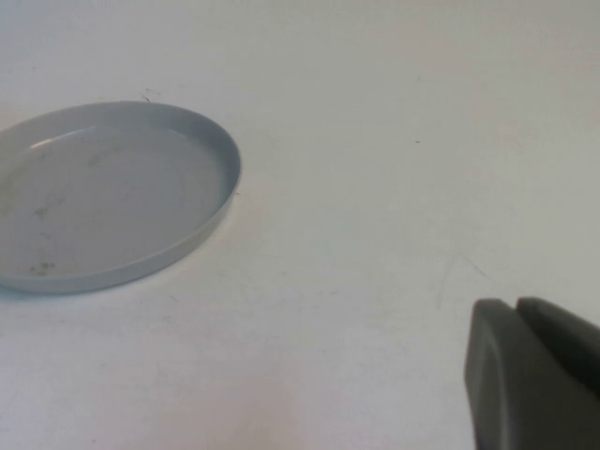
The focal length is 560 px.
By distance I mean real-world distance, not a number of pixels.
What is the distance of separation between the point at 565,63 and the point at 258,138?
0.31 m

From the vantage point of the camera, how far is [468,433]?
25.0 centimetres

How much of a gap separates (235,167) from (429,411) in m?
0.20

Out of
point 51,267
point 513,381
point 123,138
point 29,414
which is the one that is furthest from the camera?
point 123,138

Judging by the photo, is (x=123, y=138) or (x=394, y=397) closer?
(x=394, y=397)

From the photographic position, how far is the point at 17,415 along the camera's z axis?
0.834 feet

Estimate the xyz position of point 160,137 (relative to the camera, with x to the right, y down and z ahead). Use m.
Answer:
(-0.098, -0.070, 0.421)

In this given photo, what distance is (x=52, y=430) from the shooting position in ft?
0.82

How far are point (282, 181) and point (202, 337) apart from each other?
139mm

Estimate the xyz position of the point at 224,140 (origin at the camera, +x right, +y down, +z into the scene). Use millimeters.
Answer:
(-47, -64, 396)

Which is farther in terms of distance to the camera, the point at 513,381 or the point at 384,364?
the point at 384,364

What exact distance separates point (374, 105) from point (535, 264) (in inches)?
7.87

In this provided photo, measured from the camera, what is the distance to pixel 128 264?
30.1cm

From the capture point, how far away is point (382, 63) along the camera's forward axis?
526mm

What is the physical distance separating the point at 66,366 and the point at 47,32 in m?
0.41

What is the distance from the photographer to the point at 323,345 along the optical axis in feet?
0.93

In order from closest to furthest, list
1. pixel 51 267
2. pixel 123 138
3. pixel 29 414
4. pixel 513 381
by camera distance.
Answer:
pixel 513 381, pixel 29 414, pixel 51 267, pixel 123 138

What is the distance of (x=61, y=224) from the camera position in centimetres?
34.8

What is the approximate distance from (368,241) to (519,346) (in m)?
0.25

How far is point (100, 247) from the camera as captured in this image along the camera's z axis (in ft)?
1.09

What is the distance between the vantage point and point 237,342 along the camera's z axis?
28.6 cm

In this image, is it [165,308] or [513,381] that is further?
[165,308]

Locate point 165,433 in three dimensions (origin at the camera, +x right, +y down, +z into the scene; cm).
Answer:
(-5.5, 8.9, 24.9)
